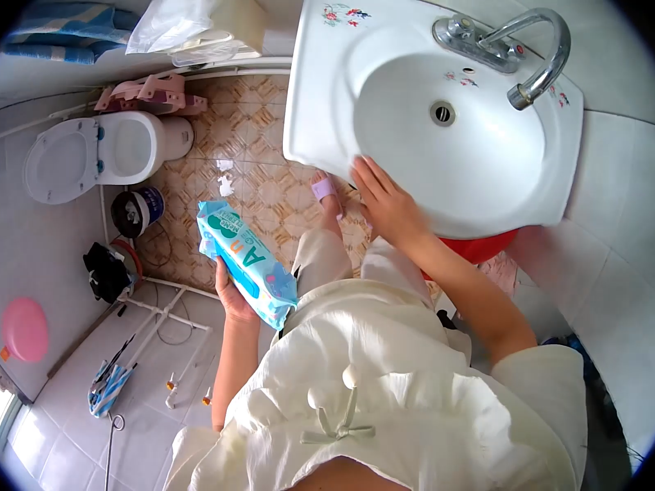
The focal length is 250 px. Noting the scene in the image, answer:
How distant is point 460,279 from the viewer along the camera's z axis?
34.6 centimetres

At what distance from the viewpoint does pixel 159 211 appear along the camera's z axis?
1234 millimetres

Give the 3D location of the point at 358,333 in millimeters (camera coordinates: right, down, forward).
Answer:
(34, 95, 262)

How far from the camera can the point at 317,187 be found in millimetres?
1130

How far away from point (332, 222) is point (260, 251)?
773 millimetres

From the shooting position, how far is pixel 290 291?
310 mm

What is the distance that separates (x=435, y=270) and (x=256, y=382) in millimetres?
306

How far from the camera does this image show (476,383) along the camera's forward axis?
0.157 metres

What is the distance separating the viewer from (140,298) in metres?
1.302

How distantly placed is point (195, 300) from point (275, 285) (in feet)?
4.639

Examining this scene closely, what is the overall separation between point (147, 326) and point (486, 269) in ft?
6.854

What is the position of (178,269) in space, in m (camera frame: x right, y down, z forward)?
(-1.006, 0.157, 1.486)

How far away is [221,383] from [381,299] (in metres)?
0.302

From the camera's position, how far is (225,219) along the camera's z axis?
30.7 cm

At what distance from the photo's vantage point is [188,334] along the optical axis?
1.210 metres

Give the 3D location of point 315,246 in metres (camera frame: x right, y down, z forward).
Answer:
(-0.036, 0.002, 0.771)

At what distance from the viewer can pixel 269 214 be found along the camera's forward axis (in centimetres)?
128.2
